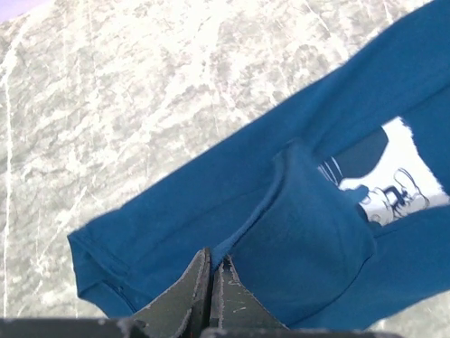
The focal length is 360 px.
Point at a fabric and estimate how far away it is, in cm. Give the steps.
Position in the image: (367, 198)
Edge pixels: (274, 109), (402, 307)
Apparent span = √((402 − 274)² + (307 − 109)²) = 236 px
True span ≈ 23.3 cm
Distance = focal length × true span ÷ apparent span = 360 × 23.3 ÷ 236 = 35.5 cm
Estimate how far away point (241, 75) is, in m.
0.372
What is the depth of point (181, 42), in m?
0.378
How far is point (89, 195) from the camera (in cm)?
36.8
